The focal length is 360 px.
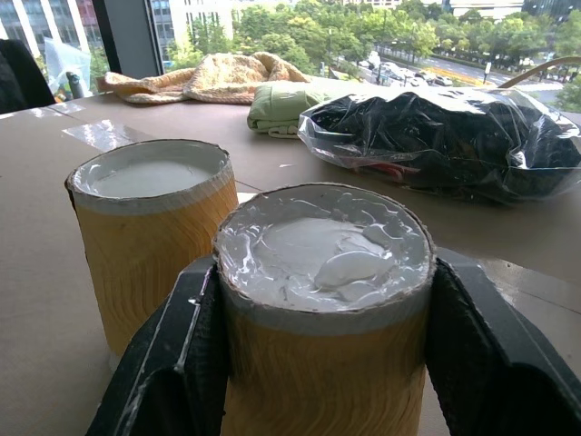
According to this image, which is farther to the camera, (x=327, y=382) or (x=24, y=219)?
(x=24, y=219)

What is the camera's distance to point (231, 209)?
12.3 centimetres

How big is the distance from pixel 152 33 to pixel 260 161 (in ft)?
3.76

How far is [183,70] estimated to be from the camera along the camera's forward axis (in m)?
0.60

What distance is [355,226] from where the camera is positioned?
3.77 inches

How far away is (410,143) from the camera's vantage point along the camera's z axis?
25.4 centimetres

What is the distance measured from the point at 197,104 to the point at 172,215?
1.543 feet

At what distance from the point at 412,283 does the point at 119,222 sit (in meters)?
0.09

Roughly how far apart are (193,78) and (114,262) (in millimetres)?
500

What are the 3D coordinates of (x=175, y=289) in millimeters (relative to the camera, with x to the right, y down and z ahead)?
(-23, 15, 74)

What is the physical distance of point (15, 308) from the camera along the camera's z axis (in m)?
0.18

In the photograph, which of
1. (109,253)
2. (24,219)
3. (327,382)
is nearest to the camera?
(327,382)

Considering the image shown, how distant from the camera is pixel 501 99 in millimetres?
256

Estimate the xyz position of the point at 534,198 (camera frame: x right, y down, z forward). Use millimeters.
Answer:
(169, -13, 243)

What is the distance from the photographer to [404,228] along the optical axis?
0.09m

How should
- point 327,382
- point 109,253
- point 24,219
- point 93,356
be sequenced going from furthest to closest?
point 24,219, point 93,356, point 109,253, point 327,382

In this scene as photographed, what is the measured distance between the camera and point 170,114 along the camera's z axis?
0.49 m

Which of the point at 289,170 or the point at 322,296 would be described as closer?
the point at 322,296

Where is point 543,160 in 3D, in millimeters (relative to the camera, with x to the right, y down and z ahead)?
(166, -37, 229)

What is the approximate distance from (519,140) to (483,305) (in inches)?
8.51

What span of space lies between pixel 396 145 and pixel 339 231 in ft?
0.61

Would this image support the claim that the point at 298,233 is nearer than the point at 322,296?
No

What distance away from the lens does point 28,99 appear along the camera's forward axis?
0.83 metres
